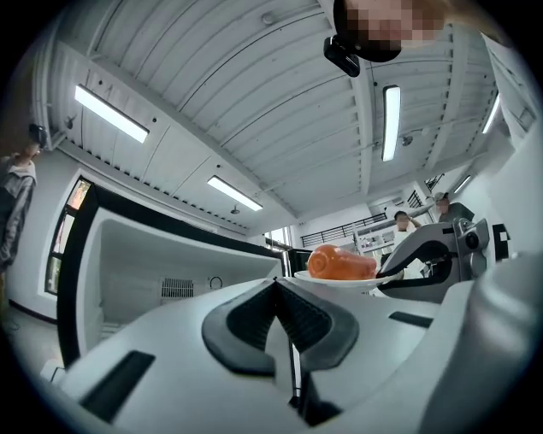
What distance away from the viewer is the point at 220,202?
9.596ft

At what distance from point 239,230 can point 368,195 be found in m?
3.847

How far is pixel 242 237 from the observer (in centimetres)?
433.8

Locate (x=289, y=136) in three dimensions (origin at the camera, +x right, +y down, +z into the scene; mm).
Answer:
(243, -1105, 1582)

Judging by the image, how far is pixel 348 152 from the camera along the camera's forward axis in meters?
1.777

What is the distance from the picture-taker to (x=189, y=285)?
289 millimetres

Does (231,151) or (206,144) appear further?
(231,151)

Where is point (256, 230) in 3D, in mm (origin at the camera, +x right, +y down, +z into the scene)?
(-497, 429, 4126)

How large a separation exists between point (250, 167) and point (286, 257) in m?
1.981

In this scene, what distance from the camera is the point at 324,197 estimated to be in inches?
119.19

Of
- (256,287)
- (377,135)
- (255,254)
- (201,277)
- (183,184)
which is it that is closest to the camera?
(256,287)

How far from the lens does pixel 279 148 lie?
1.750 meters

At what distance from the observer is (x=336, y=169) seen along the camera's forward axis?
217.7 cm

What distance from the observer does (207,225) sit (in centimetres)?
340.0

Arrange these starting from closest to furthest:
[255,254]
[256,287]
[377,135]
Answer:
1. [256,287]
2. [255,254]
3. [377,135]

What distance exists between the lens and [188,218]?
2.949 m

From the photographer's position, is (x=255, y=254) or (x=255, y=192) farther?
(x=255, y=192)

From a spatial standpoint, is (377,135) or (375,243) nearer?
(377,135)

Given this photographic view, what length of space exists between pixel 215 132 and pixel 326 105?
1.434 m

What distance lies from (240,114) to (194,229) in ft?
5.490

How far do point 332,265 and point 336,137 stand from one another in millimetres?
2105

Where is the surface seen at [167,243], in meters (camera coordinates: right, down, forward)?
(-0.137, 0.036, 0.141)

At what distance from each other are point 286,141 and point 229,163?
876 mm
